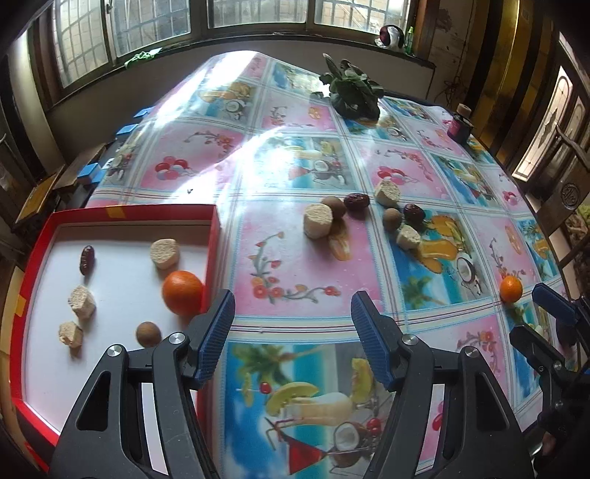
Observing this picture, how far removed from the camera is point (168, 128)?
276mm

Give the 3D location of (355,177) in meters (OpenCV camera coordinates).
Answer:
(0.079, -0.081, 0.272)

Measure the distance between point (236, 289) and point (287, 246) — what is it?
6.2 centimetres

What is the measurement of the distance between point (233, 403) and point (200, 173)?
0.260 metres

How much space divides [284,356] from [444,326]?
0.487ft

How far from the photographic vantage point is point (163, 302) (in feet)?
0.539

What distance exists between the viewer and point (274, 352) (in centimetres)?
15.5

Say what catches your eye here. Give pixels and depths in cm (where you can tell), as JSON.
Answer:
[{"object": "red box", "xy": [120, 212], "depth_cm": 19.1}, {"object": "brown longan", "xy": [148, 334], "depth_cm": 13.1}, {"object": "dark date", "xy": [87, 259]}]

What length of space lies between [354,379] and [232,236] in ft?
0.545

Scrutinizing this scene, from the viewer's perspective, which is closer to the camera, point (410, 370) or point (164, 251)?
point (410, 370)

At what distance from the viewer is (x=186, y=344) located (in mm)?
73

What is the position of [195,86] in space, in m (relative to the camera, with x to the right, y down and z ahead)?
(-0.182, -0.291, 0.326)

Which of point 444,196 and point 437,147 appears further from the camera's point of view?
point 437,147

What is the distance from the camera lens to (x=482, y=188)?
0.963 feet

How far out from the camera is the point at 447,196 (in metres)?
0.268

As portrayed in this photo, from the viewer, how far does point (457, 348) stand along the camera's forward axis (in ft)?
0.500

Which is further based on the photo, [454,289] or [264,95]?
[264,95]

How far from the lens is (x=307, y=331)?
0.546 feet
